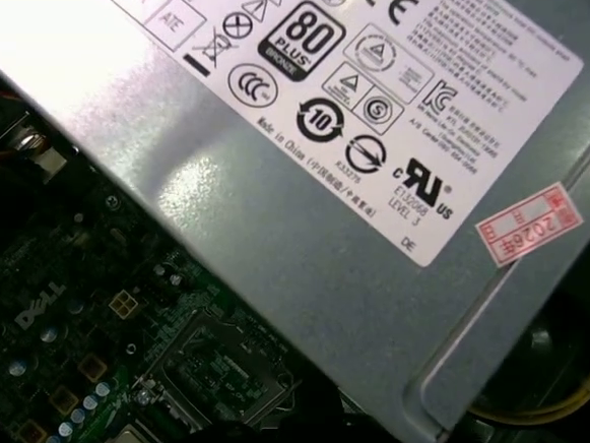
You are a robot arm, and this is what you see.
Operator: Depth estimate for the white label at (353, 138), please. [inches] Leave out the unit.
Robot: 2.3
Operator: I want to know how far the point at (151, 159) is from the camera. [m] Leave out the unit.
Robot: 0.057
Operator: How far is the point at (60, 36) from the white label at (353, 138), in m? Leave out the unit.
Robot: 0.046
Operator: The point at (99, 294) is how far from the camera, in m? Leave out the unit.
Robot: 0.188
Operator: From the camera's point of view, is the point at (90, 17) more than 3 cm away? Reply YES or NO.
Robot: YES
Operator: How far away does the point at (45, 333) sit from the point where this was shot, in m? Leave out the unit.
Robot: 0.183
